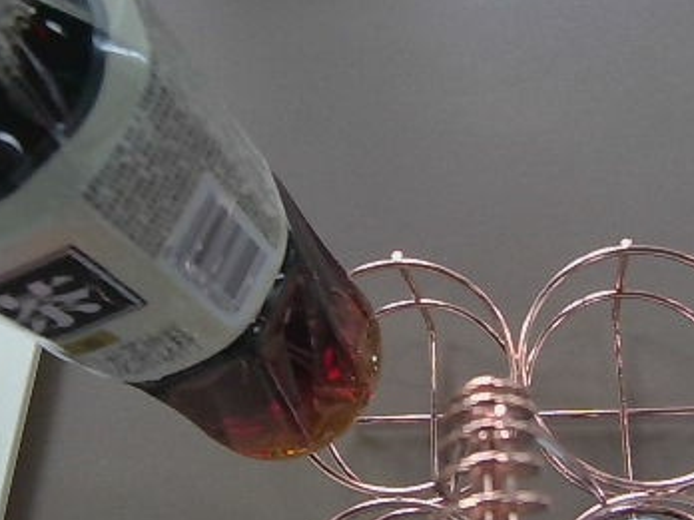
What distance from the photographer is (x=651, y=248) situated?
0.445 metres

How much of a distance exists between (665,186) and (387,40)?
174 mm

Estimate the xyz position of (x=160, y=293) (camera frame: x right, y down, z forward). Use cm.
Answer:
(-4.1, 0.7, 20.9)

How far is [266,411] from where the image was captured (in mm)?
271

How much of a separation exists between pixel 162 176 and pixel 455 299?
286mm

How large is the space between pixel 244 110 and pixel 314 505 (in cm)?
22.0

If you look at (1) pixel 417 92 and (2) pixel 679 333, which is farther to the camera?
(1) pixel 417 92

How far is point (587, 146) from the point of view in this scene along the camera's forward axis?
47.4cm

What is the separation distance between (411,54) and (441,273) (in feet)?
0.432

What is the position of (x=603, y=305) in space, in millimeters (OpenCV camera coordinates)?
(124, 22, 444)

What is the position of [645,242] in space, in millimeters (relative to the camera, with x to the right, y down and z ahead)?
(147, -9, 450)

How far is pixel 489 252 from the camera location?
0.466m

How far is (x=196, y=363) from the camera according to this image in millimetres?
238

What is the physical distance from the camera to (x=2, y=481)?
469 mm

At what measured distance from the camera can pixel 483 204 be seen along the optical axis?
47.5cm

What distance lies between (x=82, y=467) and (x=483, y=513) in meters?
0.242

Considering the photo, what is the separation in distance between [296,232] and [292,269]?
0.010 metres

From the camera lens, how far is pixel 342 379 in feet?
0.921

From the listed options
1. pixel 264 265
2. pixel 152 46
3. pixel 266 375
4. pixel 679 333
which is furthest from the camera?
pixel 679 333

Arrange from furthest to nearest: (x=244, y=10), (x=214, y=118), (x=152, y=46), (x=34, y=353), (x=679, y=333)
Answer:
(x=244, y=10) > (x=34, y=353) > (x=679, y=333) > (x=214, y=118) > (x=152, y=46)

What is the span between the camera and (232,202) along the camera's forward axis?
0.214m

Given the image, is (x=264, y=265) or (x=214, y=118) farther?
(x=264, y=265)

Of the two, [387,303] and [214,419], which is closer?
[214,419]
